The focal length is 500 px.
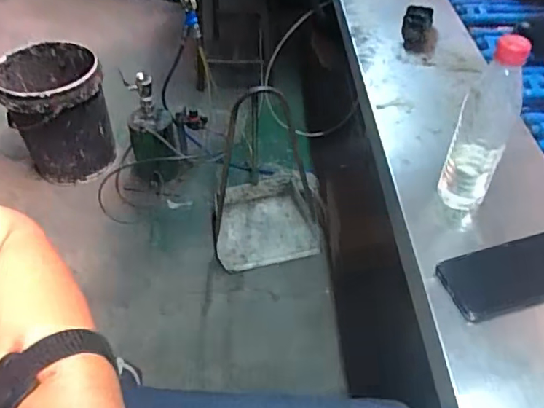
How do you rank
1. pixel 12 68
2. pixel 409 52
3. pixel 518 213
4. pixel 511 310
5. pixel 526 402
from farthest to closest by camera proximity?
1. pixel 12 68
2. pixel 409 52
3. pixel 518 213
4. pixel 511 310
5. pixel 526 402

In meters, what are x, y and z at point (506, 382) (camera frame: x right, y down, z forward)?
(0.237, 0.180, 0.500)

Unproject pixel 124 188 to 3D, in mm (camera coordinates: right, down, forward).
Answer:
(-548, -58, 1893)

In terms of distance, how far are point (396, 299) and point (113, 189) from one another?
43.11 inches

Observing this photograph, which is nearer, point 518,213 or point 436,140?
point 518,213

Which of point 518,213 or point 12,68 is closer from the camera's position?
point 518,213

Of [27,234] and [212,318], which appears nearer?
[27,234]

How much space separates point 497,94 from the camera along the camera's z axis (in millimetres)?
560

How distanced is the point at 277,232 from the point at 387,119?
929 mm

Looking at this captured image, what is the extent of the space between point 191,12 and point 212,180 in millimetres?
711

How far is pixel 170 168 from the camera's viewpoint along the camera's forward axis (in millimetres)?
2017

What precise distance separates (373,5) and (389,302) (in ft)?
2.60

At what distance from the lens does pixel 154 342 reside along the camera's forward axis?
1486 millimetres

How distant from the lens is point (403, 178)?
2.435 ft

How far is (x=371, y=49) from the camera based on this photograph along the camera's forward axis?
3.326ft

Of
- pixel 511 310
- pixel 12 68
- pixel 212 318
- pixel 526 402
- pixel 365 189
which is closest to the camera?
pixel 526 402

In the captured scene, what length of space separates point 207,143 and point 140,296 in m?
0.71

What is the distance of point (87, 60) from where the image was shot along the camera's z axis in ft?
6.37

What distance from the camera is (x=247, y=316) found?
4.993 ft

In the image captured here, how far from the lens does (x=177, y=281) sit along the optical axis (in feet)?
5.28

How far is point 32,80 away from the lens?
1938mm

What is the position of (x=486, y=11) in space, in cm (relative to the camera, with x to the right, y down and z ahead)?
(52.2, -47.0, 121.1)

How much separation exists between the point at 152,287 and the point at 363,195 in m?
0.73
